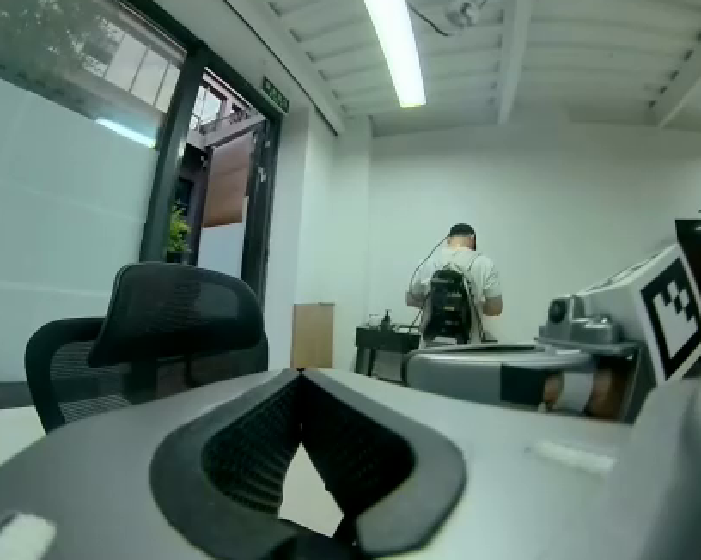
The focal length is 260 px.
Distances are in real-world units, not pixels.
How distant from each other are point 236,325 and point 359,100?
2.412m

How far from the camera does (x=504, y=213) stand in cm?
210.1

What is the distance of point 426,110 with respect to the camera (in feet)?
7.451

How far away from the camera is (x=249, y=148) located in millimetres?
1703

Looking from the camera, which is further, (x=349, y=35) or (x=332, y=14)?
(x=349, y=35)

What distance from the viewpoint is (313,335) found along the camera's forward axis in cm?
206.2

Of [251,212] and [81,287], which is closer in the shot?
[81,287]

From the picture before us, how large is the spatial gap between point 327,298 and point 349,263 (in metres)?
0.368

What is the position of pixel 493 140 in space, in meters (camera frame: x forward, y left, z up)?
(2.111, -1.386, 1.256)

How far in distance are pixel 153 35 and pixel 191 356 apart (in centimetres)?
175.1

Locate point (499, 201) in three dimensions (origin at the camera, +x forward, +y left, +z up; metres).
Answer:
(2.114, -1.327, 0.652)

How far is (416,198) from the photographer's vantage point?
7.616 feet

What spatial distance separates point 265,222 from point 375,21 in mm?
1516

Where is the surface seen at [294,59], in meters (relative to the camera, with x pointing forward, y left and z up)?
(1.438, 0.350, 1.588)

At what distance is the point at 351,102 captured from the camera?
212.9 cm

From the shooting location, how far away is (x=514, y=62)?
52.79 inches

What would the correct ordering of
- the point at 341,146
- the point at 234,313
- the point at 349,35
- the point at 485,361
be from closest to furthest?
the point at 485,361
the point at 234,313
the point at 349,35
the point at 341,146

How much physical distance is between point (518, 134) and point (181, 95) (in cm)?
274.8

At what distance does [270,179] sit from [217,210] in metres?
0.534

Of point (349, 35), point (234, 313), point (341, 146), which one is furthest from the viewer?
point (341, 146)

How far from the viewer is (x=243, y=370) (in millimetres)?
573

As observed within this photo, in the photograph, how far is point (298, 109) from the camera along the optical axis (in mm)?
1889

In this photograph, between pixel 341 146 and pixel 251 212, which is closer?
pixel 251 212
